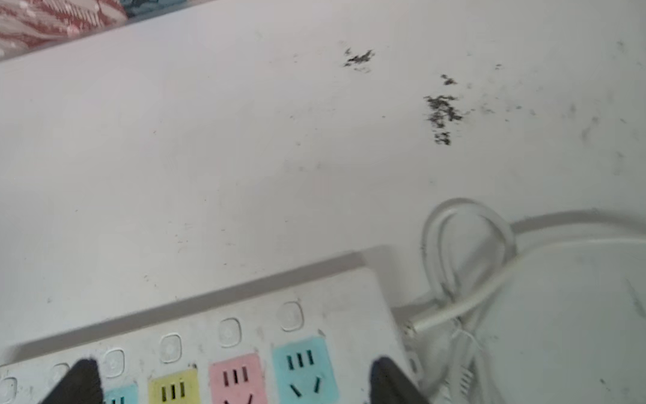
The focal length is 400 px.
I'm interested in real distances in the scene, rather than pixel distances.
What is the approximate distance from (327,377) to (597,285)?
0.18 metres

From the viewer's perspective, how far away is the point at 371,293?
277 mm

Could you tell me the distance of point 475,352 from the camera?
0.28 meters

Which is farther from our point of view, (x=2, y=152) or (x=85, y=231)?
(x=2, y=152)

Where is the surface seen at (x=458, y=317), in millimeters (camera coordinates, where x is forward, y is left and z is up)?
(294, -81, -66)

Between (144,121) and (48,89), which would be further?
(48,89)

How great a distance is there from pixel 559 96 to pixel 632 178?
7.3 cm

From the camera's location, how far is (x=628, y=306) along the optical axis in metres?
0.30

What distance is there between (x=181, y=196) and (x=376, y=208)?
0.545 ft

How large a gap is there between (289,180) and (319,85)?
0.322 feet

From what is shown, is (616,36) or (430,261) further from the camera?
(616,36)

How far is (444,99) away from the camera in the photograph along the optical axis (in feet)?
1.21

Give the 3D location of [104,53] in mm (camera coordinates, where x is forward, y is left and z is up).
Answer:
(438, 267, 169)

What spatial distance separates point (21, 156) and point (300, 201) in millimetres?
316

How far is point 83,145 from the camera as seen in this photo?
1.261 ft

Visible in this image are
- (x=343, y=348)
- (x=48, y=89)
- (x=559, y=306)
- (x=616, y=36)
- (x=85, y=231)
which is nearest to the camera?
(x=343, y=348)

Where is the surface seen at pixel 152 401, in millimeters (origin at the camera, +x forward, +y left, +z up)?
(258, 110, -118)

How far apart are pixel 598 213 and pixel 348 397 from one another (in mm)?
205

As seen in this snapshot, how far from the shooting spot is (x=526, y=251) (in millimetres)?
299

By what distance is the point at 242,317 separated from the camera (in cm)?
27.5

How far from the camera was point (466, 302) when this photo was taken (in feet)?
0.95

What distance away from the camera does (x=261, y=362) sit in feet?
0.87

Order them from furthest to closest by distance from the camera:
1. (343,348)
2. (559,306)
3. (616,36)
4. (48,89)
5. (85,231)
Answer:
(48,89), (616,36), (85,231), (559,306), (343,348)
